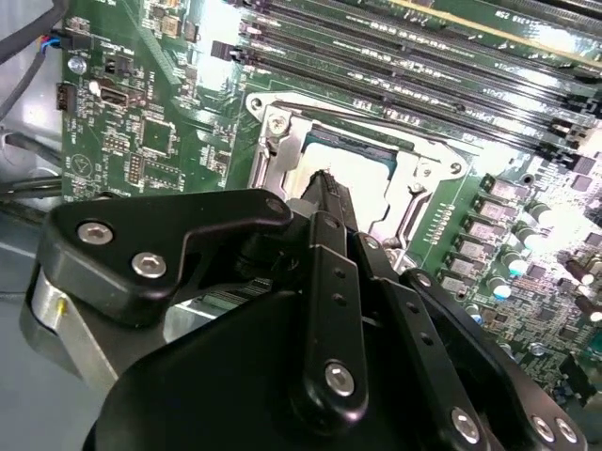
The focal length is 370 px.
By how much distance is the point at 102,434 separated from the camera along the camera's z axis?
0.050 metres

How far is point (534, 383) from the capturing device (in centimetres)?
9.4

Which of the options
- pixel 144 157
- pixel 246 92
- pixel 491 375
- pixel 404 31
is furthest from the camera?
pixel 144 157

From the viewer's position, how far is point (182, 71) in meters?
0.170

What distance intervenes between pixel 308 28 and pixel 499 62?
0.077 m

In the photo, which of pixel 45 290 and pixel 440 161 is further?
pixel 440 161

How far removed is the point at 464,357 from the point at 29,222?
26.0cm

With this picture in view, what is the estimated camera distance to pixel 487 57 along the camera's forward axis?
14.7 cm

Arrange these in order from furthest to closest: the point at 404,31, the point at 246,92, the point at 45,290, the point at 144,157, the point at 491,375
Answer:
the point at 144,157
the point at 246,92
the point at 404,31
the point at 491,375
the point at 45,290

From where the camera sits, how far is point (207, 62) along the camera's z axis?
0.166m

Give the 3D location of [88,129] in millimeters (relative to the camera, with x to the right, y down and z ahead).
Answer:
(-108, -48, 188)

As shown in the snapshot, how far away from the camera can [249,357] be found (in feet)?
0.231

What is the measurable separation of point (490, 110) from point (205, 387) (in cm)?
15.3

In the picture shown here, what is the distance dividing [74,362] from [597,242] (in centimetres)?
20.9

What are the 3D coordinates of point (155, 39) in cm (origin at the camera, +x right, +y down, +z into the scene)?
(-6.5, -8.2, 16.6)

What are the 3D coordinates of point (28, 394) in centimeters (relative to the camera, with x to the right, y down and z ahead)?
(-11.1, 7.0, 15.0)

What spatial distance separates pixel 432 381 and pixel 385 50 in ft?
0.421

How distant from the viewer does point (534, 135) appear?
0.511 feet

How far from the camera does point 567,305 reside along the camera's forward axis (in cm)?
18.7

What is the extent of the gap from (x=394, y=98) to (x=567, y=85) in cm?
6.7

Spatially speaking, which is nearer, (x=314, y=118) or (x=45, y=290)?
(x=45, y=290)

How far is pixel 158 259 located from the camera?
0.075 metres

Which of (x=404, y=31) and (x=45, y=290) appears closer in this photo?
(x=45, y=290)
